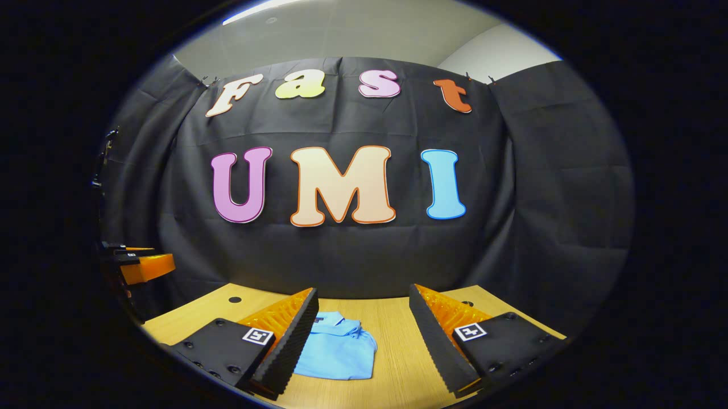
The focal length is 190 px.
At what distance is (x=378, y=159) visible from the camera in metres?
0.62

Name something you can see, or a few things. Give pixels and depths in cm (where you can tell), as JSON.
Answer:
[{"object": "wooden table", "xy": [398, 363]}, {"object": "shirt", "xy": [339, 351]}, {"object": "black cloth wall", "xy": [341, 255], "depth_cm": 59.8}]

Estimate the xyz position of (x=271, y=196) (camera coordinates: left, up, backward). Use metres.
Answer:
(0.325, 0.048, -0.573)

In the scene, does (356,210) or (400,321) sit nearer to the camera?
(400,321)

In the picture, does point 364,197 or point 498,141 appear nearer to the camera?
point 364,197

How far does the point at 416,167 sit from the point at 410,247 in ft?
1.08

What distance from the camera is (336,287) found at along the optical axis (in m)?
0.60

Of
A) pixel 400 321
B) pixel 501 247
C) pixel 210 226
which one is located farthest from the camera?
pixel 501 247

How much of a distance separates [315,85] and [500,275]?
1.35 meters

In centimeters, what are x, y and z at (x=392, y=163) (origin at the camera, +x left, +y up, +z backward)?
(-10.1, 18.6, -63.5)

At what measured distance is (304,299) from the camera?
0.11 metres

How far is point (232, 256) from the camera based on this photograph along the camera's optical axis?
57.1cm

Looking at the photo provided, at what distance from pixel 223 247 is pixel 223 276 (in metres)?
0.17

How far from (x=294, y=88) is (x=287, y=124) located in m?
0.22

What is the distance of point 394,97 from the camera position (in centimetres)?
66.6

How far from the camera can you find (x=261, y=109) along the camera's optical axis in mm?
555

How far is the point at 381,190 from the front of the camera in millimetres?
613

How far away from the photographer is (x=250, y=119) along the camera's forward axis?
547 mm
